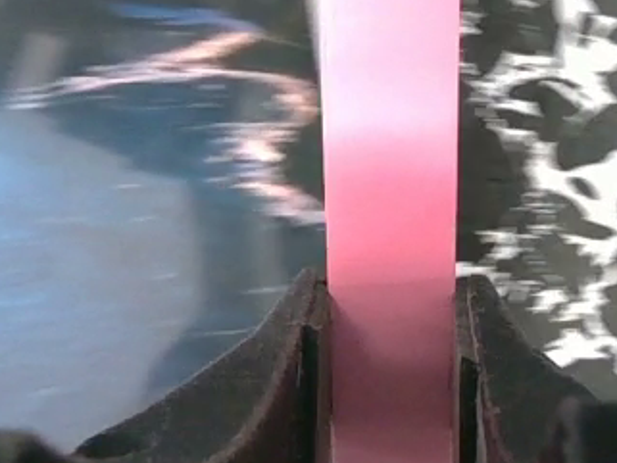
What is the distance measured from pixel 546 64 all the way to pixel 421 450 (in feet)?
0.397

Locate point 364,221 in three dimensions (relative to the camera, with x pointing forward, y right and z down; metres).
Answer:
(0.124, 0.009, -0.001)

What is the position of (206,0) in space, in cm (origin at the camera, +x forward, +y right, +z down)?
(24.0, -2.8, -6.5)

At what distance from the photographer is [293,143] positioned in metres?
0.246

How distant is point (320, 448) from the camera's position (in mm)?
120

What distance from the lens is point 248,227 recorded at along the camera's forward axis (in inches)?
10.26

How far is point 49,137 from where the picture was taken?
27.2 centimetres

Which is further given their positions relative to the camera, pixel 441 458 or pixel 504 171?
pixel 504 171

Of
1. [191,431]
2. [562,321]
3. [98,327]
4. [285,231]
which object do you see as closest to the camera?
[191,431]

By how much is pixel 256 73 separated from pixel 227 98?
0.012 meters

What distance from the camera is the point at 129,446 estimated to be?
7.8 cm

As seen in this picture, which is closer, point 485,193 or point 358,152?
point 358,152

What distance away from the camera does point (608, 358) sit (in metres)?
0.235

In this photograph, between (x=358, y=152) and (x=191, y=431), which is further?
(x=358, y=152)

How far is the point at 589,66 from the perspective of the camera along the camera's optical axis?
209mm

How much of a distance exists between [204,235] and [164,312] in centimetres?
3.2

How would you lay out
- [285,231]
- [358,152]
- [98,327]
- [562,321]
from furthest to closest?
1. [98,327]
2. [285,231]
3. [562,321]
4. [358,152]

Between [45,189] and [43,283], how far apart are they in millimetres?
33

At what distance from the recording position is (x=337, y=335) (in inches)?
5.14

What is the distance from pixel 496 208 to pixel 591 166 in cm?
2.9

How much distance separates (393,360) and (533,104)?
113mm

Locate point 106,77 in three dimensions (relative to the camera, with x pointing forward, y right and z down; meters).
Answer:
(0.258, -0.059, -0.046)

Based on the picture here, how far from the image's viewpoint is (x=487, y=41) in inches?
8.54
